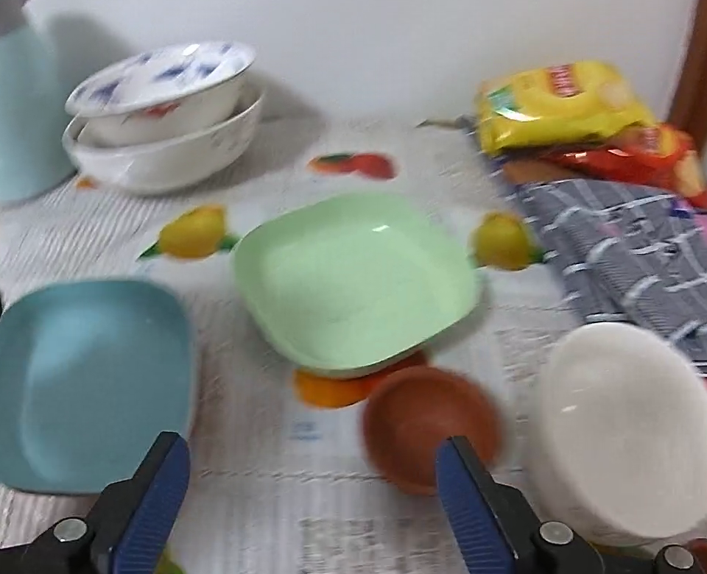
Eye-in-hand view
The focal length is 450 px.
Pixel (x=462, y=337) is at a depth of 28.6 centimetres.
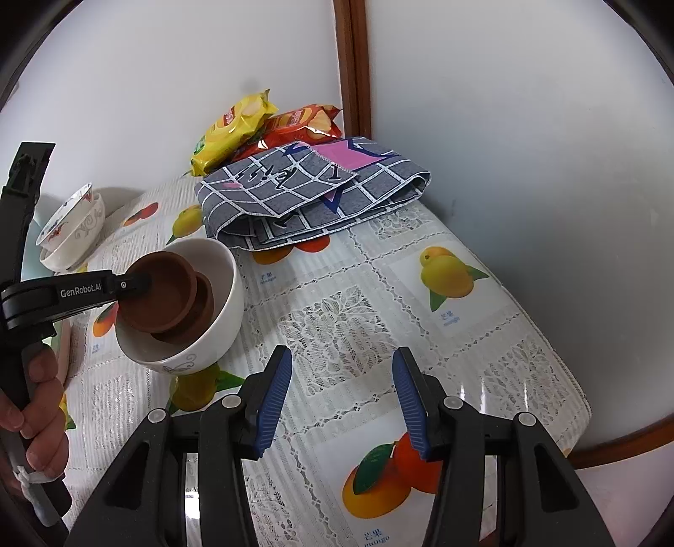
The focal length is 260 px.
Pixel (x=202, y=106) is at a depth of 38.0 centimetres.
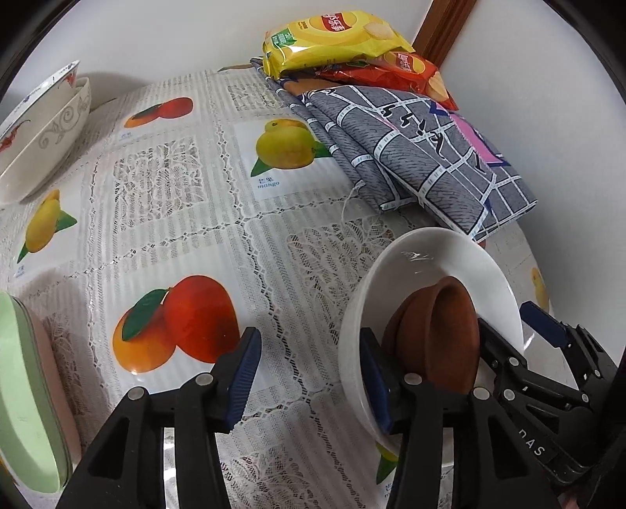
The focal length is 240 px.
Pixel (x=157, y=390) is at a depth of 10.6 centimetres.
